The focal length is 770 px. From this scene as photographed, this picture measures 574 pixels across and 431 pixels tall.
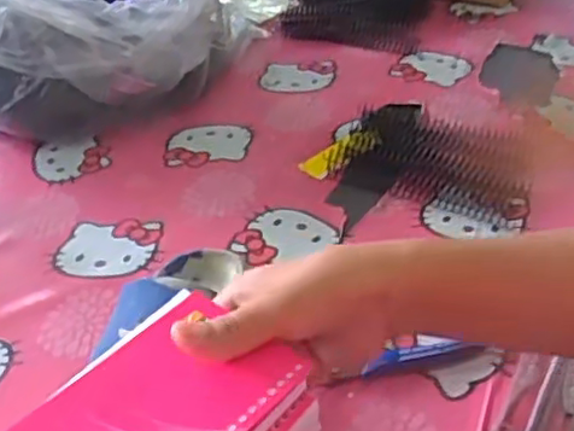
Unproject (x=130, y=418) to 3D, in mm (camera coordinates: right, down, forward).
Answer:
(-68, 88, 333)

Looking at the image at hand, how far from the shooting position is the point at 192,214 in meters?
0.626

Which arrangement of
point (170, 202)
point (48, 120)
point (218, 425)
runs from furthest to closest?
point (48, 120), point (170, 202), point (218, 425)

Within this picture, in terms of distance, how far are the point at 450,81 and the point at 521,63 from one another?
83mm

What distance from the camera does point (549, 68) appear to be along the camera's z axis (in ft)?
2.643

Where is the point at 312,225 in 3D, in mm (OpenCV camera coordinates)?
(20, 8, 614)

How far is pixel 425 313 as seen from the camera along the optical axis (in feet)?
1.274

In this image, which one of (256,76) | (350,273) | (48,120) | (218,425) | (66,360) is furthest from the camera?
(256,76)

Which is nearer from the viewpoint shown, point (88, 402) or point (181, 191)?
point (88, 402)

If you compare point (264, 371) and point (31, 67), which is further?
point (31, 67)

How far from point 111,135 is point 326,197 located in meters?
0.228

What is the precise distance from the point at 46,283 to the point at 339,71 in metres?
0.394

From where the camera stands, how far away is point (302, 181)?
0.670 meters

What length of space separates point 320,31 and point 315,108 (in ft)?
0.532

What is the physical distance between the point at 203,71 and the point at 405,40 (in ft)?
0.833

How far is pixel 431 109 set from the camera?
744 mm

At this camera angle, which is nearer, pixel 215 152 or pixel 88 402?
pixel 88 402

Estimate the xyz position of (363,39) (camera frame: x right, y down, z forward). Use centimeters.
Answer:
(8.7, -20.0, 87.1)

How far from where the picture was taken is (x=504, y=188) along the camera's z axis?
63.7 cm

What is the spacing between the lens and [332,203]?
2.081 ft

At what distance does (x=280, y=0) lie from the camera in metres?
0.994

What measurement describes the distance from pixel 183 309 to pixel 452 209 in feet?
0.995

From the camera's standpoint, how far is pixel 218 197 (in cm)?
65.2
